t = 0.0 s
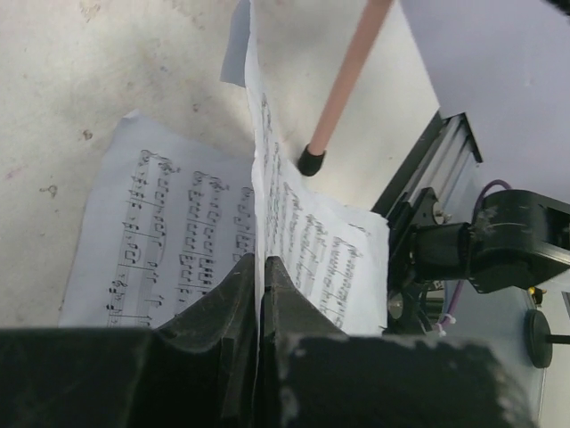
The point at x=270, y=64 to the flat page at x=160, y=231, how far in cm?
18 centimeters.
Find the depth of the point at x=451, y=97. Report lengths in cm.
62 centimeters.
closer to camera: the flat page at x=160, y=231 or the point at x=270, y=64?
The flat page at x=160, y=231.
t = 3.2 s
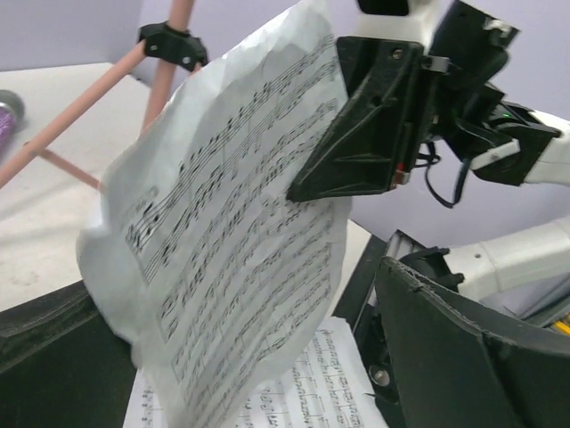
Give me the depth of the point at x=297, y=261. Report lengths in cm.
29 centimeters.
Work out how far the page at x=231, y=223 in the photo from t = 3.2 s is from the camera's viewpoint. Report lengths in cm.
19 centimeters.
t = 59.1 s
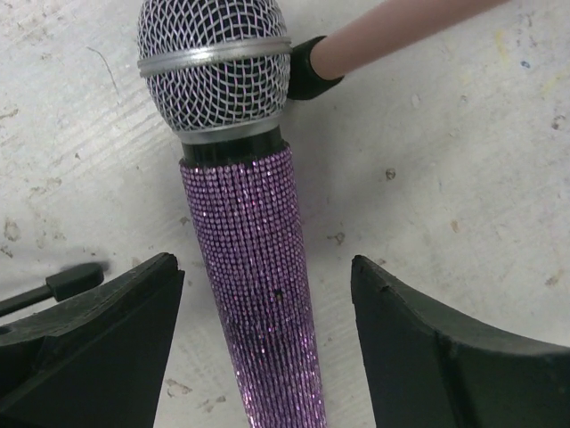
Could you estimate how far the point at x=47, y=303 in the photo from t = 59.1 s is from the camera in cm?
18 centimeters.
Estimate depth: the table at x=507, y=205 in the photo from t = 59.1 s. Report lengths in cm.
18 centimeters.
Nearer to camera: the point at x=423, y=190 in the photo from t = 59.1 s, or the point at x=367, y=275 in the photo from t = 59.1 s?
The point at x=367, y=275 in the photo from t = 59.1 s.
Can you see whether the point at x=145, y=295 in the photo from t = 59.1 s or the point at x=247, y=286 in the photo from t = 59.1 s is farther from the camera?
The point at x=247, y=286 in the photo from t = 59.1 s.
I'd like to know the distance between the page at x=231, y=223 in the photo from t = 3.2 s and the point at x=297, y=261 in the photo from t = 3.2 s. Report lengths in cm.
11 centimeters.
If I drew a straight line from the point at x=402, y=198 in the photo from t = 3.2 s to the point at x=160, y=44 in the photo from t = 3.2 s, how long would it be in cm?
57 centimeters.
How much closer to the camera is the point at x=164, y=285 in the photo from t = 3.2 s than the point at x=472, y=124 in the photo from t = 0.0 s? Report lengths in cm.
50 centimeters.
